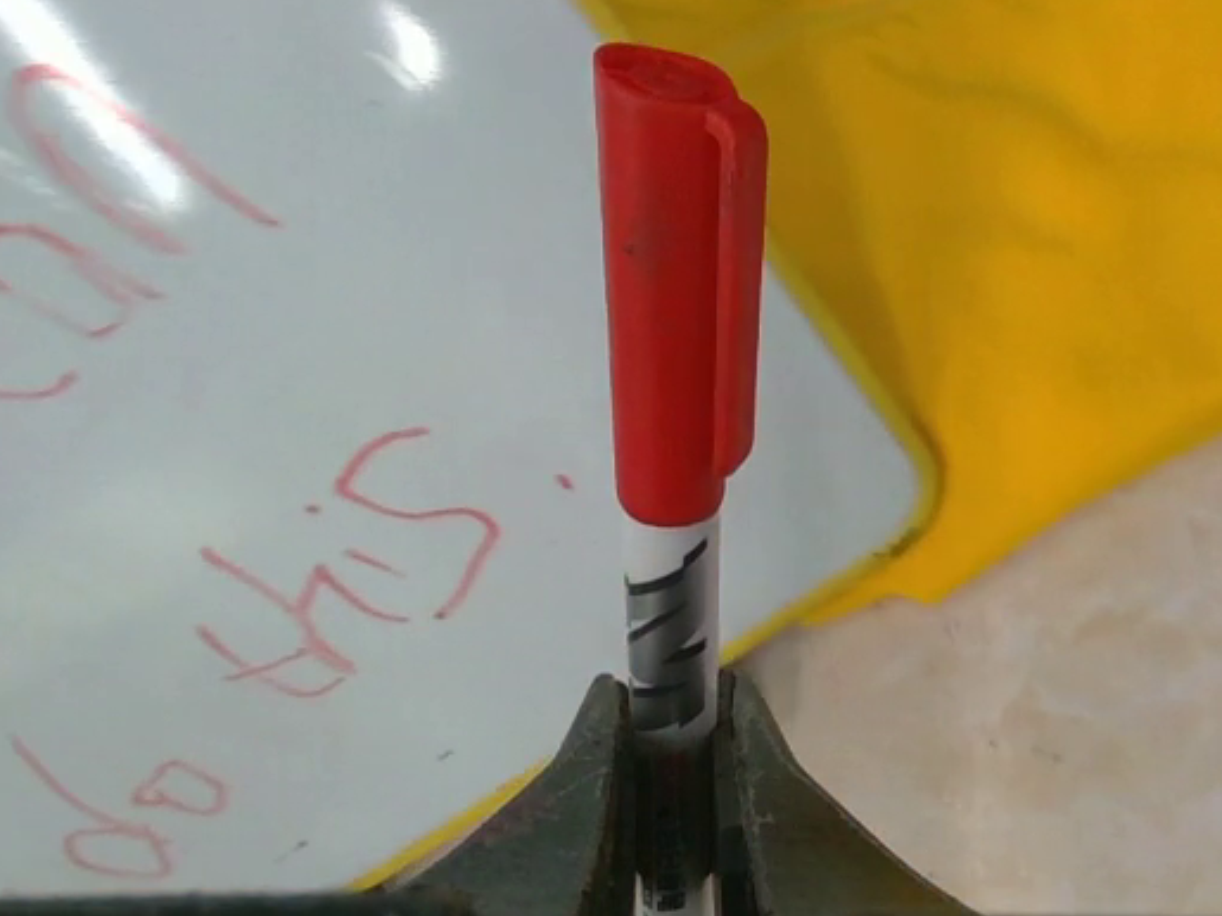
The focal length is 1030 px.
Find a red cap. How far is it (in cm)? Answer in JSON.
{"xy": [682, 141], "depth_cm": 8.3}
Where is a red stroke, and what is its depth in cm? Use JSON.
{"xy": [39, 72], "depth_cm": 20.0}
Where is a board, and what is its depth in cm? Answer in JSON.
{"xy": [164, 582], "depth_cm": 27.2}
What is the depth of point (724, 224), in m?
0.088
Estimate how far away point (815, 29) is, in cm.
29.6
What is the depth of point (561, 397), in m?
0.254
